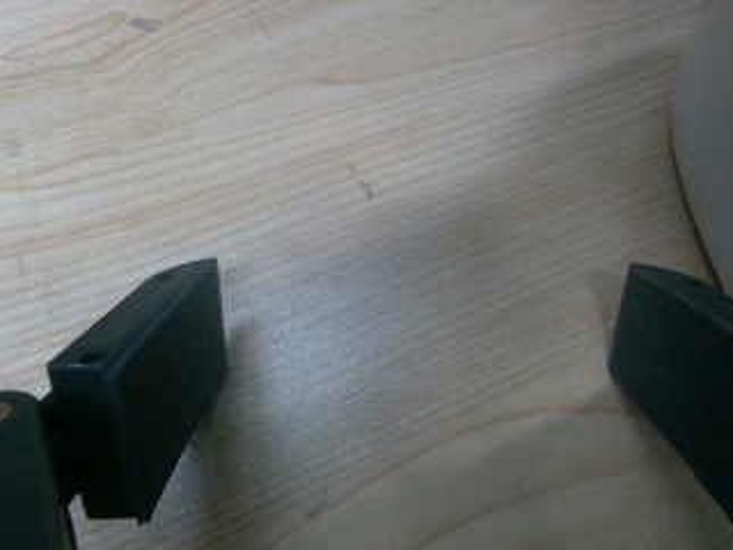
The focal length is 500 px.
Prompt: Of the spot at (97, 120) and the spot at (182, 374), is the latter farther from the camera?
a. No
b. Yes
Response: a. No

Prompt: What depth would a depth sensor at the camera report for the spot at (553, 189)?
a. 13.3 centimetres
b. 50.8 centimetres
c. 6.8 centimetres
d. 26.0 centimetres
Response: a. 13.3 centimetres

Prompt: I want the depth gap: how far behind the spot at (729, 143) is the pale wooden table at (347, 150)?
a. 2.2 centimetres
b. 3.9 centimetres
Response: b. 3.9 centimetres

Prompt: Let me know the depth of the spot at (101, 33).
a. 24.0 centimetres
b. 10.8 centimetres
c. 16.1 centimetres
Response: c. 16.1 centimetres

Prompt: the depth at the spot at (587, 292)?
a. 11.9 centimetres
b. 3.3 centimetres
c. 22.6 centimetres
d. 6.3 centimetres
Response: a. 11.9 centimetres

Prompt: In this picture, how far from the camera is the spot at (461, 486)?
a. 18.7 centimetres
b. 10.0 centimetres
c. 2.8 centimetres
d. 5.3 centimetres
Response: b. 10.0 centimetres

